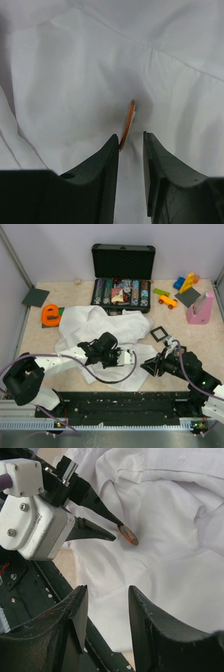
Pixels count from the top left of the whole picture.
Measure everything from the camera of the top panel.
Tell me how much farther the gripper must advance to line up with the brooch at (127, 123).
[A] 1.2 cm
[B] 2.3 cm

B

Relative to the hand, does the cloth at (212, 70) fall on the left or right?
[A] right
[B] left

A

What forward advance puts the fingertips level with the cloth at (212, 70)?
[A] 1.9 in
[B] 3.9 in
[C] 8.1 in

A

